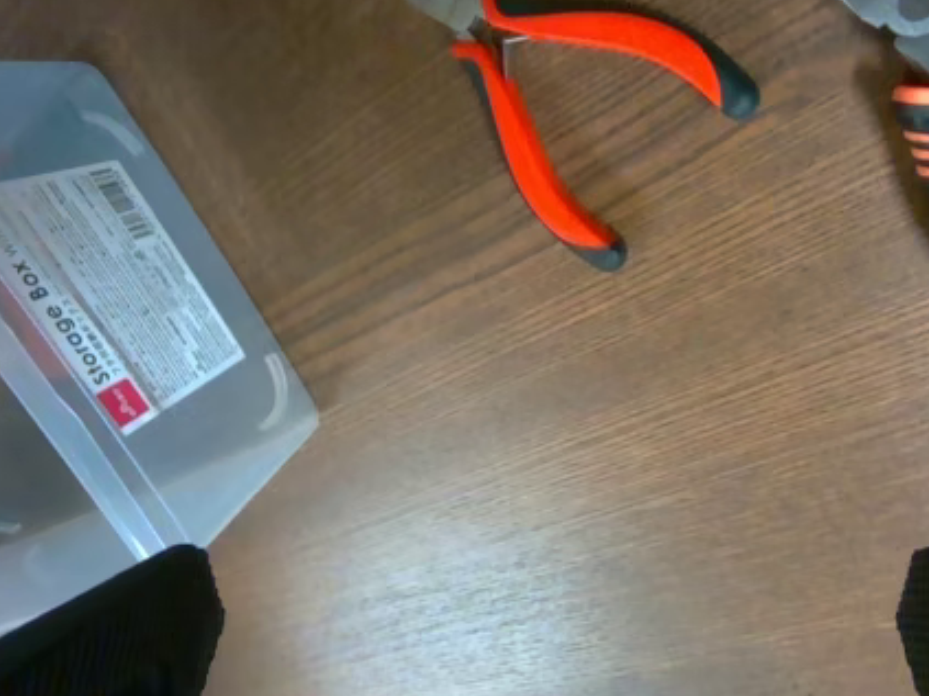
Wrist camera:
**Question:** depth of the container
**Answer:** About 19.9 cm

**Question:** Check whether the width of the white label is under 10 cm.
**Answer:** Yes

